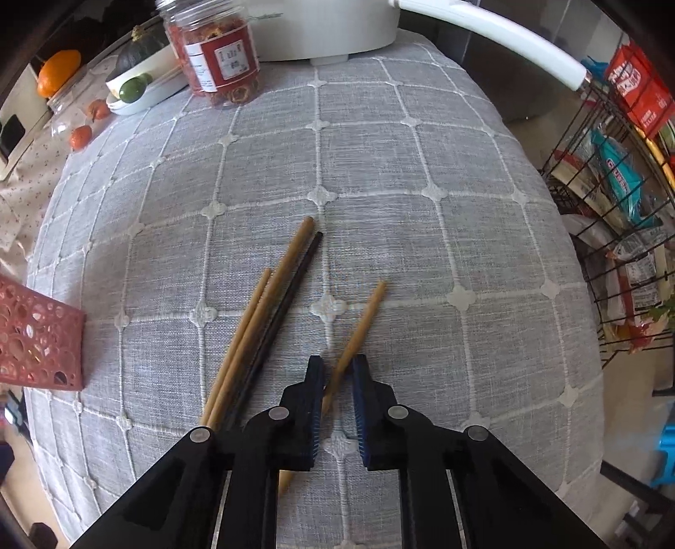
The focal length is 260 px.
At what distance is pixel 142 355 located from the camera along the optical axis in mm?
126

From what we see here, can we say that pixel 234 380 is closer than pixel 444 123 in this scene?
Yes

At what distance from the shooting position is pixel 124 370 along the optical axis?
12.4 centimetres

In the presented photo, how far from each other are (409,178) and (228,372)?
156 mm

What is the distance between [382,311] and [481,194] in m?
0.108

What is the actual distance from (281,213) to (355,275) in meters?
0.059

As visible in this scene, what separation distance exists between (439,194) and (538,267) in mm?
82

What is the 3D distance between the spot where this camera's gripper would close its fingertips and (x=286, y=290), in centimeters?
5.0

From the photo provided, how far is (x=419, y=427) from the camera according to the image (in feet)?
0.234

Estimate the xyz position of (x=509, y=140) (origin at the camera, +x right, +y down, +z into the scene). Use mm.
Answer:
(148, -137, 160)

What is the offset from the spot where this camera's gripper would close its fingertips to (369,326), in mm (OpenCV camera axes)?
(14, -22, 0)

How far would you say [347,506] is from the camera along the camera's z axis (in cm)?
10.3

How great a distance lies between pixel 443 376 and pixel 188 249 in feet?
0.544

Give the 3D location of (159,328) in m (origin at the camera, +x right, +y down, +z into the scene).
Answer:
(-0.110, 0.019, 0.131)

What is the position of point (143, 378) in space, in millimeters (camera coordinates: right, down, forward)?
(-122, 51, 123)

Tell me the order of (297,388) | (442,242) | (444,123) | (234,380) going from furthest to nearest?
(444,123) → (442,242) → (234,380) → (297,388)

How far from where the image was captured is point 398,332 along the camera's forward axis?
0.420 feet

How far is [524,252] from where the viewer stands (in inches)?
5.36

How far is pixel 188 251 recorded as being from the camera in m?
0.143

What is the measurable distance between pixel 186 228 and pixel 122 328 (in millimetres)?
83

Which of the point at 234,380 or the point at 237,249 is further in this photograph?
the point at 237,249

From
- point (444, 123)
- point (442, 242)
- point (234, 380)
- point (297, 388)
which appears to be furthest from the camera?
point (444, 123)

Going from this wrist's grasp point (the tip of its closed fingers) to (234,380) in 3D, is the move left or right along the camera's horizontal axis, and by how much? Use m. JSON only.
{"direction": "left", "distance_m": 0.054}

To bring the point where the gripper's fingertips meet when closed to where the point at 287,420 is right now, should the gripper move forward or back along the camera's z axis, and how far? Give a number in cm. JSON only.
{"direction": "back", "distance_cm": 5.5}

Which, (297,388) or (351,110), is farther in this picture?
(351,110)

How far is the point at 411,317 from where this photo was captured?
0.130 metres

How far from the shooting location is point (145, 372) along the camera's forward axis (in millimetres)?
124
